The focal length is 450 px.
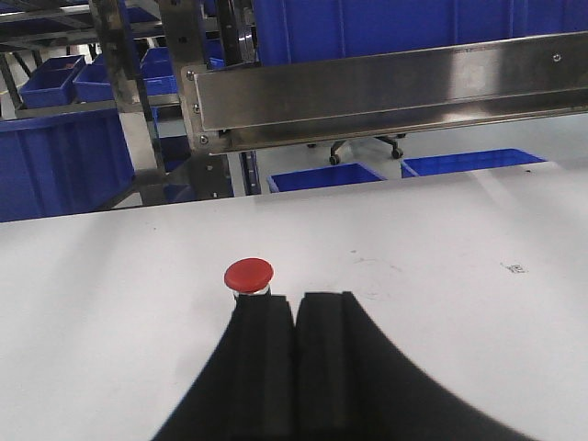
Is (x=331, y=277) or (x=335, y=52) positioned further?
(x=335, y=52)

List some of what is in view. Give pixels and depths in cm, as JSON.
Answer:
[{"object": "steel rail", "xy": [386, 87], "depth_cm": 55.4}, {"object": "red button", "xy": [249, 275], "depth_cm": 35.2}]

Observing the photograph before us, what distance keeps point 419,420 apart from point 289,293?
36.8 cm

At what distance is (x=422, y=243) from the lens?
47.9 cm

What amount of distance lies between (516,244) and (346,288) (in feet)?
0.59

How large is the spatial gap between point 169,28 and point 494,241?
0.51 metres

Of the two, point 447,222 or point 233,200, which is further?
point 233,200

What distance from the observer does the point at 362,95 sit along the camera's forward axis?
1.826 ft

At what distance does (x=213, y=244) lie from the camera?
0.52 metres

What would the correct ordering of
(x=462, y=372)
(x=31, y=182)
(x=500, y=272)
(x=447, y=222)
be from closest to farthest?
(x=462, y=372) → (x=500, y=272) → (x=447, y=222) → (x=31, y=182)

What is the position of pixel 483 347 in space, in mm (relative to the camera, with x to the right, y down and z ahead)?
(141, 105, 341)

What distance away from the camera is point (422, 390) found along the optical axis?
0.241ft

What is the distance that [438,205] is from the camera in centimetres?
54.8

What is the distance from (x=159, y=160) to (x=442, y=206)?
43.2 cm

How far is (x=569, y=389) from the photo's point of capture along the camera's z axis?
0.30 metres

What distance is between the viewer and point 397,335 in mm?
362

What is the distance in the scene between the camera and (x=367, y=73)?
54.7cm

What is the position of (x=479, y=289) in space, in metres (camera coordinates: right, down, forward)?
(0.162, 0.073, 0.401)
